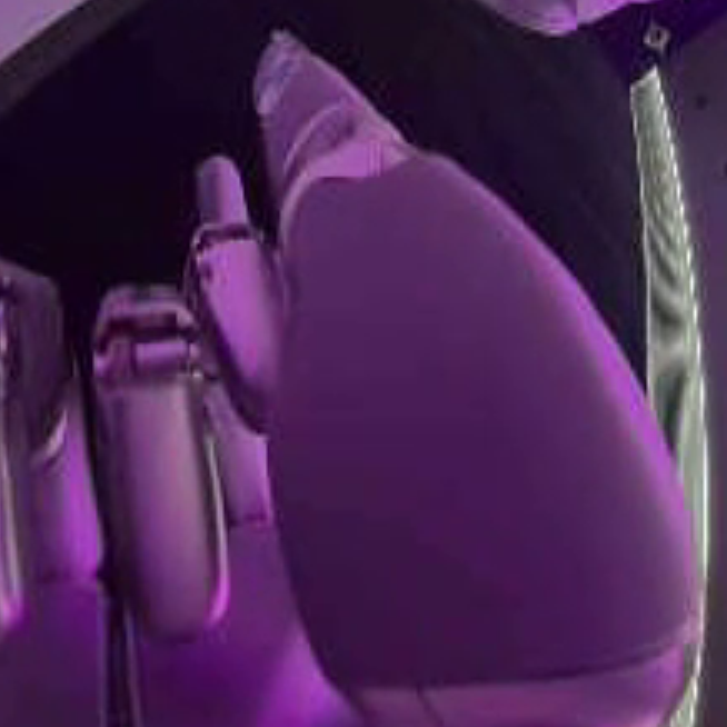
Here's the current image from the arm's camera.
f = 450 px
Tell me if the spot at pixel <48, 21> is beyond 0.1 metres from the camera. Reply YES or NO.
YES

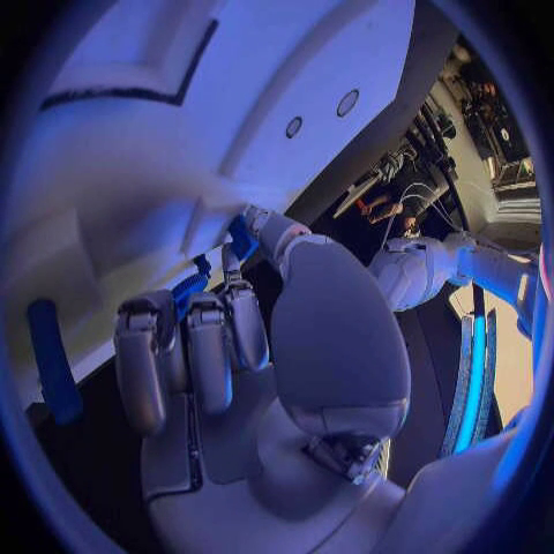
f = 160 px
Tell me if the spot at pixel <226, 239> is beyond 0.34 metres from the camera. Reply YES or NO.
NO

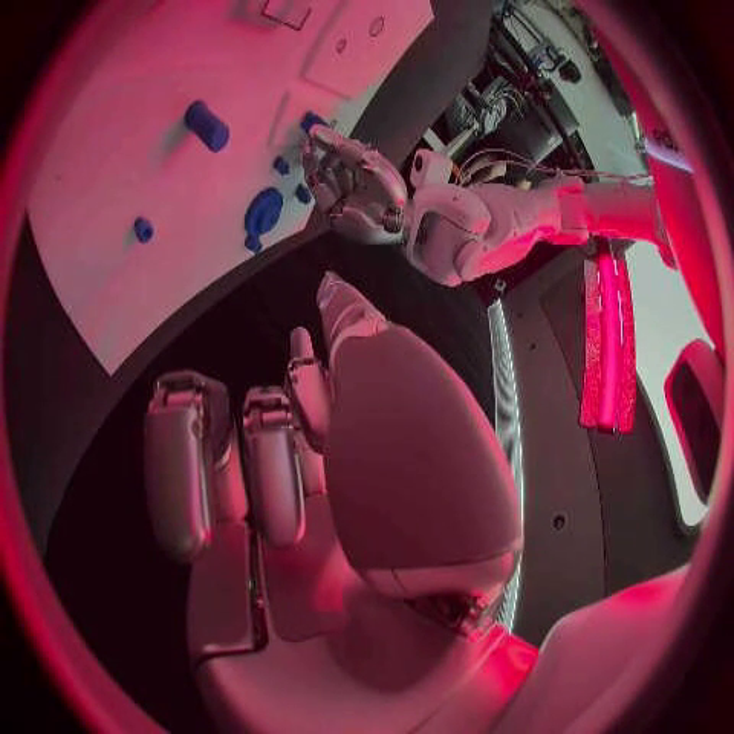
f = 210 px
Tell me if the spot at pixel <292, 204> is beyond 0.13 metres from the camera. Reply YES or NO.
YES

